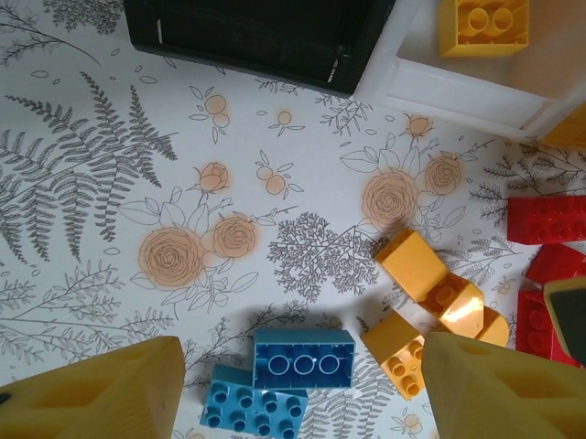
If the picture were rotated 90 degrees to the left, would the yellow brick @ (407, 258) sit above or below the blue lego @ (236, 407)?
above
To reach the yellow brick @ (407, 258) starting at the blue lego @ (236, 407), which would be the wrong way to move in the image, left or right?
left
